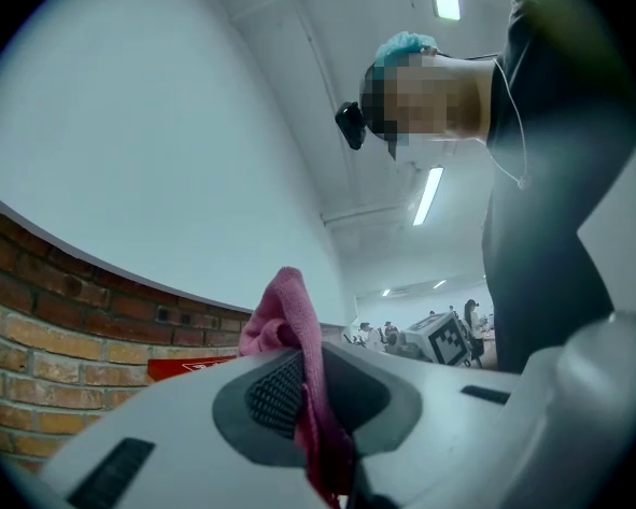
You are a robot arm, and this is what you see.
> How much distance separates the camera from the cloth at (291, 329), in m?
That's 0.097m.
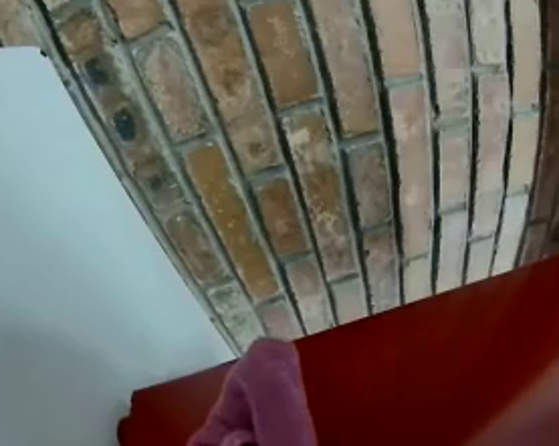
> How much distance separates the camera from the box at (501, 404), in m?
That's 0.109m.
